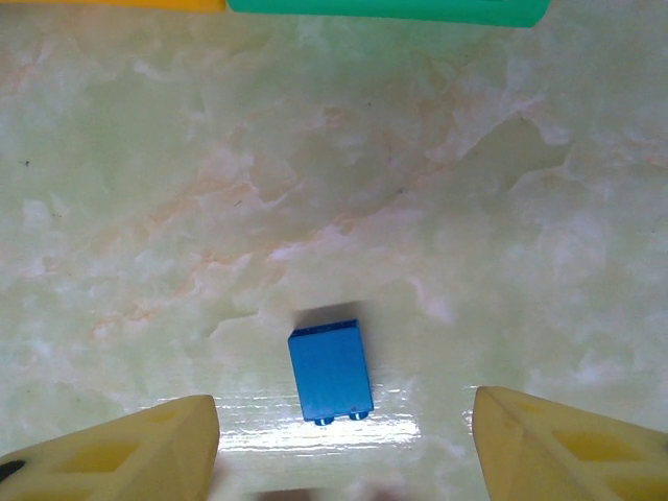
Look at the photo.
1. fingers to the blue brick at (331, 371) how far
(1) 85 mm (2) 139 mm
1
